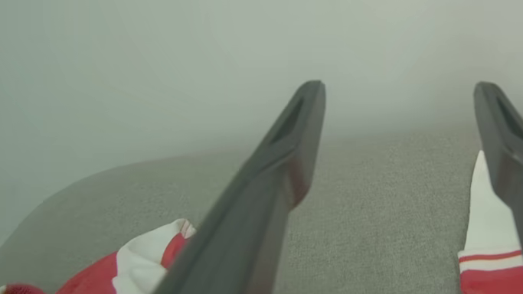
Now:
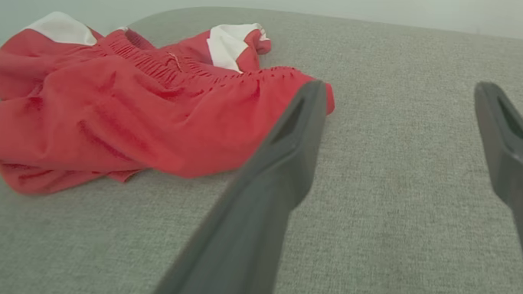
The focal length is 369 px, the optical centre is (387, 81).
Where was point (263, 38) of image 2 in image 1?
[192, 231]
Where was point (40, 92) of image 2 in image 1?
out of view
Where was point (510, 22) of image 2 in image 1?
[461, 91]
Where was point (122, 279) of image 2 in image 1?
out of view
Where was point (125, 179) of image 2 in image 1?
out of view
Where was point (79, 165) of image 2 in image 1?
out of view
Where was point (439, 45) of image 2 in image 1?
[403, 176]
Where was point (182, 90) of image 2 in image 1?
out of view
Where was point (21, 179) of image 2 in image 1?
out of view
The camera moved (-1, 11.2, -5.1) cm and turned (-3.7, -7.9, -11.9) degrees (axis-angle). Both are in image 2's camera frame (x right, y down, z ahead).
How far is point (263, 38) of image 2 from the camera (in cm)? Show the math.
Same point in image 1: (192, 231)
Lens distortion: small
Corrected for the turn = (192, 231) rotated by (3.7, 7.9, 11.9) degrees = (234, 161)
Parallax in y = 161 − 38 = 123 px
Pixels from centre = 161 − 81 = 80 px
Depth = (focal length × move down − pixels from centre × move ahead) / parallax = (369 × 11.2 − 80 × (-5.1)) / 123 = (4132.8 − (-408)) / 123 = 4540.8 / 123 = 36.9 cm
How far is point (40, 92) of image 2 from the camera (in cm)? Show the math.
Same point in image 1: out of view, so can't triangulate
Depth ≈ 22.1 cm
